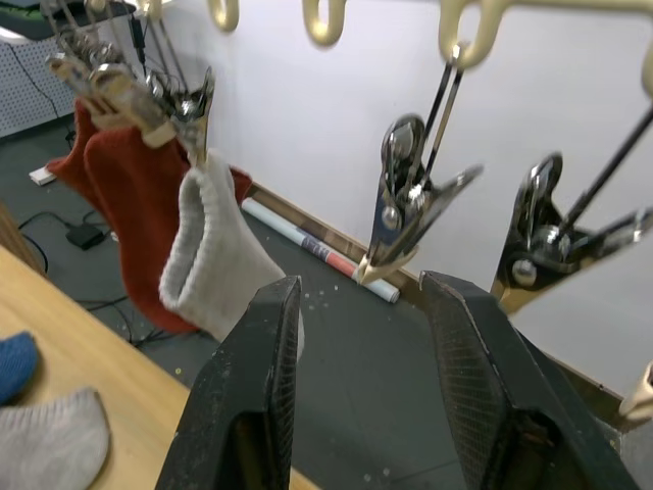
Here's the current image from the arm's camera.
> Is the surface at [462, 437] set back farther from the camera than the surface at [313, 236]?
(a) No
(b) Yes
(a) No
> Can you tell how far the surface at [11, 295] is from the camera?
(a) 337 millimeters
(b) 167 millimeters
(a) 337 millimeters
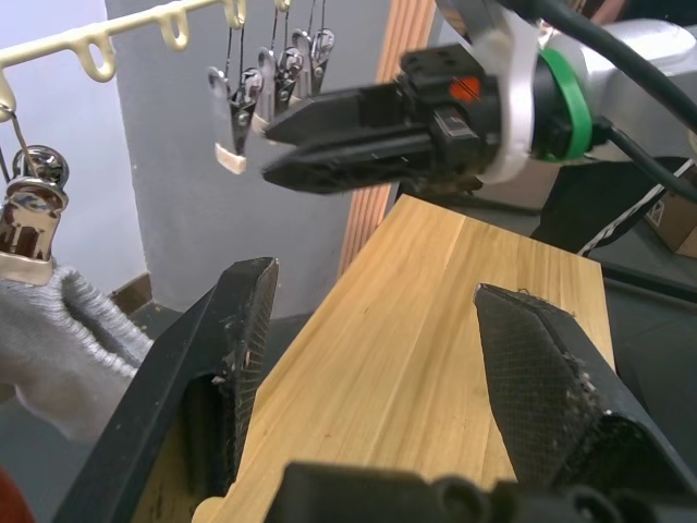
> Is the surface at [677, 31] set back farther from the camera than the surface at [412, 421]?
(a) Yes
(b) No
(b) No
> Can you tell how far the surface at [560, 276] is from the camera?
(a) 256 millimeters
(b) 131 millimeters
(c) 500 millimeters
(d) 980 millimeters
(c) 500 millimeters
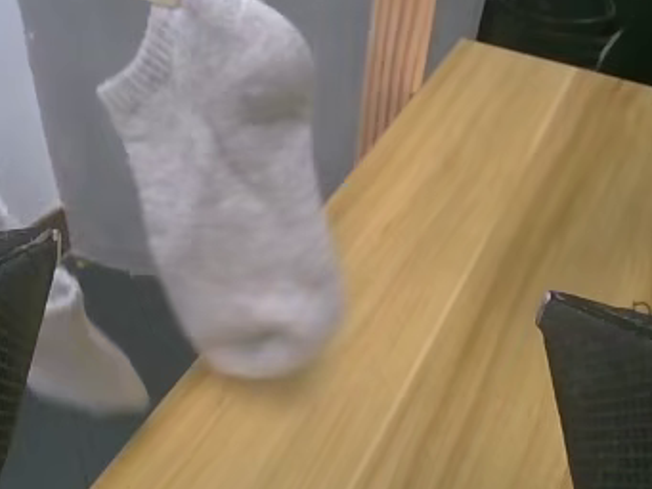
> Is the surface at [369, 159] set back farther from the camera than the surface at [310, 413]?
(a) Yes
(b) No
(a) Yes
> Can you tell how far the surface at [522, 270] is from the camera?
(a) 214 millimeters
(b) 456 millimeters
(b) 456 millimeters
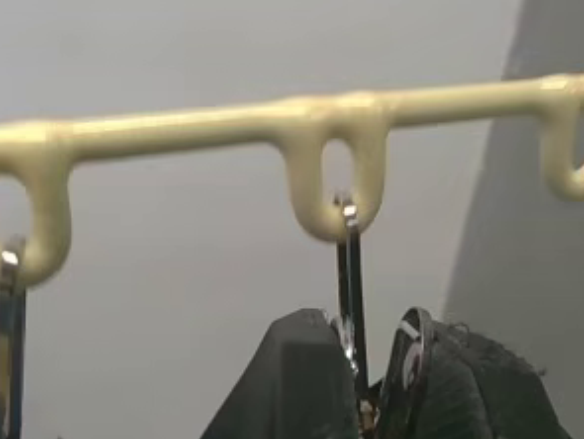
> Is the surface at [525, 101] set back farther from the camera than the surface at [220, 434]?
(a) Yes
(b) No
(a) Yes
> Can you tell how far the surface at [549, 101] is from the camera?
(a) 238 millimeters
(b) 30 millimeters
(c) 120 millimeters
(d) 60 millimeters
(c) 120 millimeters
